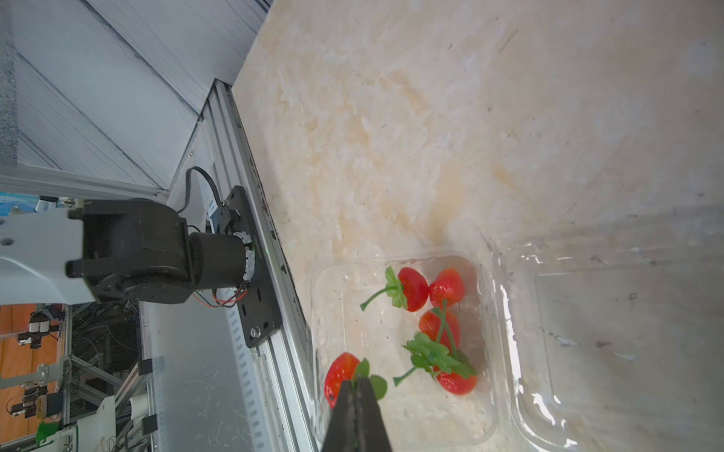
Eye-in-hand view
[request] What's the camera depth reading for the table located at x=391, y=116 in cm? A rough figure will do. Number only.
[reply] 21
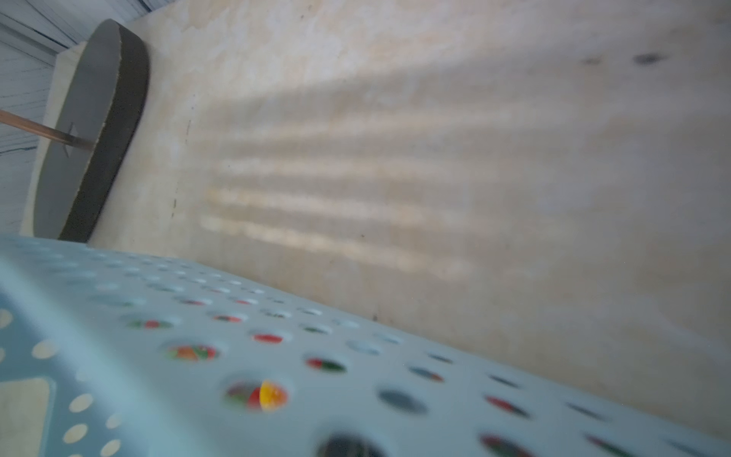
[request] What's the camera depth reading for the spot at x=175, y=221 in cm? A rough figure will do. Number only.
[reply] 17
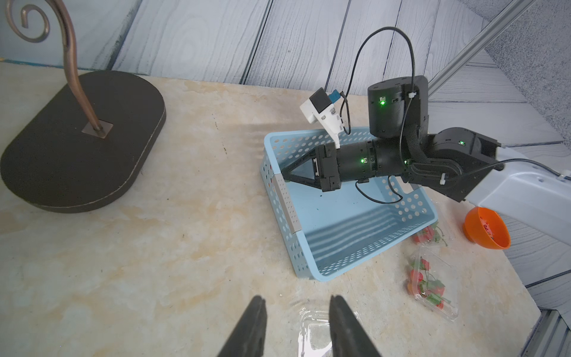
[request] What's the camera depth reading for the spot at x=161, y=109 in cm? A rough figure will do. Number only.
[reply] 31
